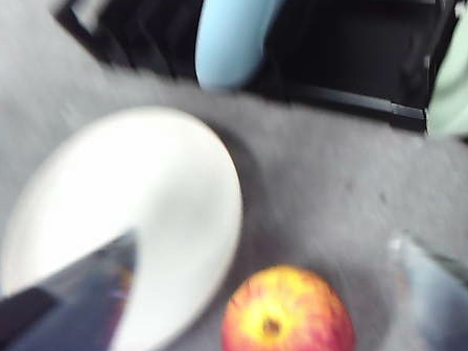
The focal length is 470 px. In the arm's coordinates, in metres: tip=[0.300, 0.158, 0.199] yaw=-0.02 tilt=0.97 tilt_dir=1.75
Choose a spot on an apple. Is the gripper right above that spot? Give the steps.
Apple: pixel (288, 323)
Going straight down, the gripper lands at: (337, 335)
Error right in the image ≈ -0.023 m
Error up in the image ≈ 0.007 m
Image right, in the arm's axes = (cos(yaw), sin(yaw)) = (cos(-0.02), sin(-0.02)) = (1.000, -0.020)
Image up, in the arm's axes = (-sin(yaw), cos(yaw)) = (0.020, 1.000)
Move = error right * image right + error up * image up = -0.023 * (1.000, -0.020) + 0.007 * (0.020, 1.000) = (-0.023, 0.007) m
New position = tip + move = (0.300, 0.158) + (-0.023, 0.007) = (0.277, 0.165) m
Length of the move = sqrt((-0.023)^2 + 0.007^2) = 0.024 m
Lined up (within 0.02 m)? 0.024 >= 0.02, so no
